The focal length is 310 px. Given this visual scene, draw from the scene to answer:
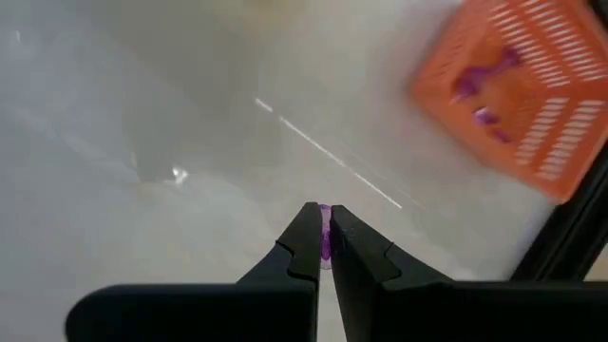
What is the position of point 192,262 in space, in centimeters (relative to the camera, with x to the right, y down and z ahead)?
(-7.8, 6.5, 21.7)

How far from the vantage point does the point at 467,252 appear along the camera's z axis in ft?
0.98

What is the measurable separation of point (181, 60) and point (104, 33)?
0.04 meters

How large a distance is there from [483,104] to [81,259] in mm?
325

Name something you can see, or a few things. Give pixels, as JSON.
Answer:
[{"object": "purple trinket", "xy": [324, 237]}]

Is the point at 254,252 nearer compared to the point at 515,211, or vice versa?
the point at 254,252

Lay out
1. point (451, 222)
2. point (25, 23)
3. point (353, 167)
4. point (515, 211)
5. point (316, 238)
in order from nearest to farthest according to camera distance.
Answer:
point (316, 238)
point (25, 23)
point (353, 167)
point (451, 222)
point (515, 211)

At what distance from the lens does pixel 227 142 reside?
210 mm

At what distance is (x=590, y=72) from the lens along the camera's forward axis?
247mm

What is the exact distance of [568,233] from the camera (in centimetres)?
31.6

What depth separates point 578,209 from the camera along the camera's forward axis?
0.31 meters

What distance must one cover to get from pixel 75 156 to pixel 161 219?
6.3cm

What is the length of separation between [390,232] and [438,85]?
127mm

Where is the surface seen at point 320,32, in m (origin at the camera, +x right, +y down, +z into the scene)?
(0.012, -0.096, 0.216)

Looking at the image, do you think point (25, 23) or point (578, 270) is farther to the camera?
point (578, 270)

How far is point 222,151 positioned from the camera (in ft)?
0.69

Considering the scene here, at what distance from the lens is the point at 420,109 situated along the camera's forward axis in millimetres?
251

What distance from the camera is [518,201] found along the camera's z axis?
0.31 m
